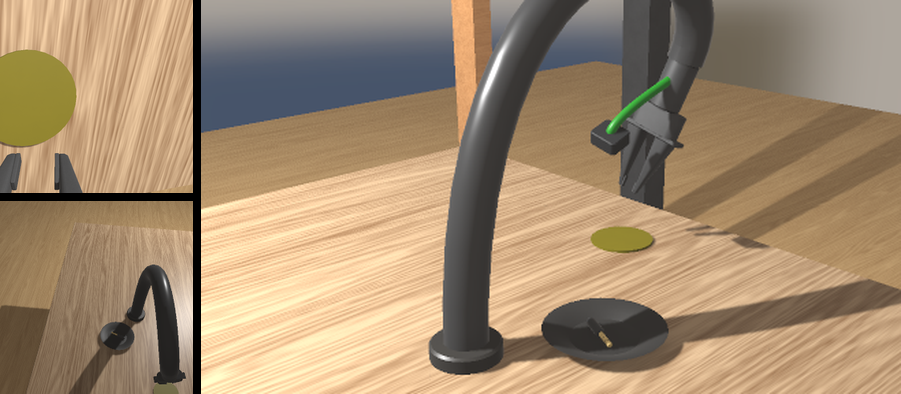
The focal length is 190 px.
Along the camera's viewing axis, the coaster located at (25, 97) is 7.0 in out.
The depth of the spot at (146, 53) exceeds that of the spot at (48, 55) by 2.3 in.
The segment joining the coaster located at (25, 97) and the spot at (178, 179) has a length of 11.8 in.
